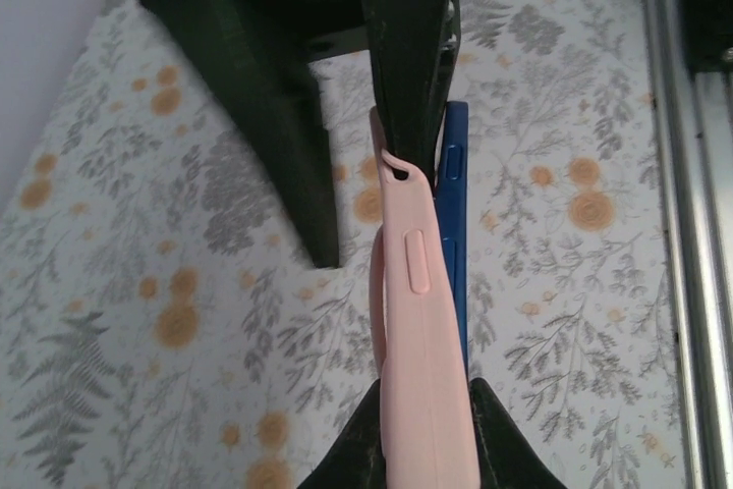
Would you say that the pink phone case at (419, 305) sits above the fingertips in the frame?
Yes
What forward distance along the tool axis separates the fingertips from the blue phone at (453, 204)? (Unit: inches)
1.0 inches
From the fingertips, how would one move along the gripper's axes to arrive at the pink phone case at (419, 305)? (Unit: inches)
Left by 0.1 inches, then up by 1.1 inches, then back by 0.2 inches
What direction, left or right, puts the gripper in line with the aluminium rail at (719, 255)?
Right
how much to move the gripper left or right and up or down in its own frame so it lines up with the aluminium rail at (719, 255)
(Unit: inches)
Right by 9.6 inches, then down by 3.6 inches
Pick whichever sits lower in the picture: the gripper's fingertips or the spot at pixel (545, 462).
The spot at pixel (545, 462)
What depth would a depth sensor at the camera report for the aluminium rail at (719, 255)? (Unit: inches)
14.4 inches
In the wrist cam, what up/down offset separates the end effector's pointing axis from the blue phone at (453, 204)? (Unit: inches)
Up by 1.4 inches
